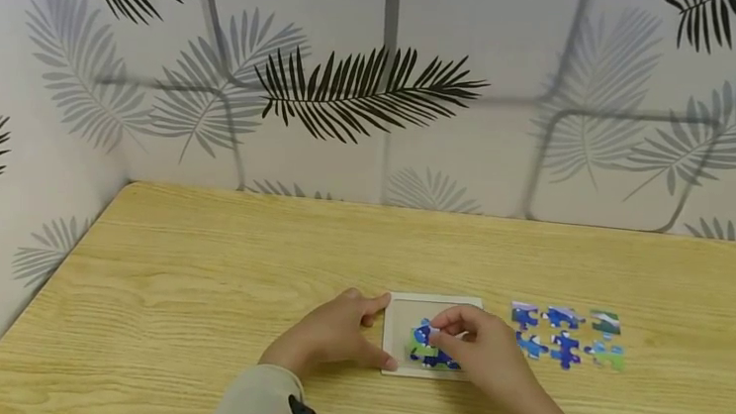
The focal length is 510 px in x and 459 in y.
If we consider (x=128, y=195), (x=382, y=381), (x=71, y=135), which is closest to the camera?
(x=382, y=381)

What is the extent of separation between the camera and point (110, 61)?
60.5 cm

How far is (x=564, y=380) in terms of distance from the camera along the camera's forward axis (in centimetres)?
53.8

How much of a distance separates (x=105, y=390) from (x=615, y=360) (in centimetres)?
52.0

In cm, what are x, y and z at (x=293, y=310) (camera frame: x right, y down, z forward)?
(-8.4, 12.8, 59.0)

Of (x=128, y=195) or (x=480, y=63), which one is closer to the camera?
(x=480, y=63)

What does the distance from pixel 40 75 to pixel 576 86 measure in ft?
1.939

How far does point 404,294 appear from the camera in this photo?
0.603m

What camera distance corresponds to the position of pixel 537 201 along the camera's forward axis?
2.248 ft

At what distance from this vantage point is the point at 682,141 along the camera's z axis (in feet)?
1.936

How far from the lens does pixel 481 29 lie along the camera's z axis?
1.712 feet

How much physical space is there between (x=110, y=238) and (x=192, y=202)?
11.4cm

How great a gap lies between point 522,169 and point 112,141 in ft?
1.801

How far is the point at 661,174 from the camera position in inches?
24.74

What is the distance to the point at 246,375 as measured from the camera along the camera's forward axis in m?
0.424

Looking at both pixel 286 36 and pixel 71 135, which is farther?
pixel 71 135

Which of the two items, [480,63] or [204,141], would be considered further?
[204,141]

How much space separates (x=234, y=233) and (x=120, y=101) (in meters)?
0.236

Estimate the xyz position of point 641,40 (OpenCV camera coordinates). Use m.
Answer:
(0.281, -0.190, 0.511)

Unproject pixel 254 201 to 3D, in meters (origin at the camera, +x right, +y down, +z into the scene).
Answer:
(-0.160, -0.010, 0.724)

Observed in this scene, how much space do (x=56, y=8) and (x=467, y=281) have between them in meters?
0.576

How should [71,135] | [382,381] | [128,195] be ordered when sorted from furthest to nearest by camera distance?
1. [128,195]
2. [71,135]
3. [382,381]

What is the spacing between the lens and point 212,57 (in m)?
0.582
